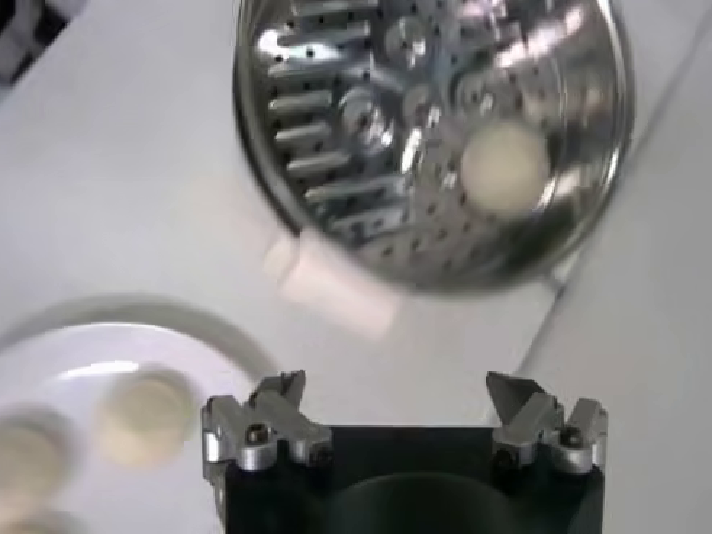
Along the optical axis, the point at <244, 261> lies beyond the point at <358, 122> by 12.1 cm.
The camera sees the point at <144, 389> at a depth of 45.4 cm.
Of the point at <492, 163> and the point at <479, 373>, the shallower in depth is the point at <492, 163>.
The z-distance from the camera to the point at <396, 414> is 53.5 cm.
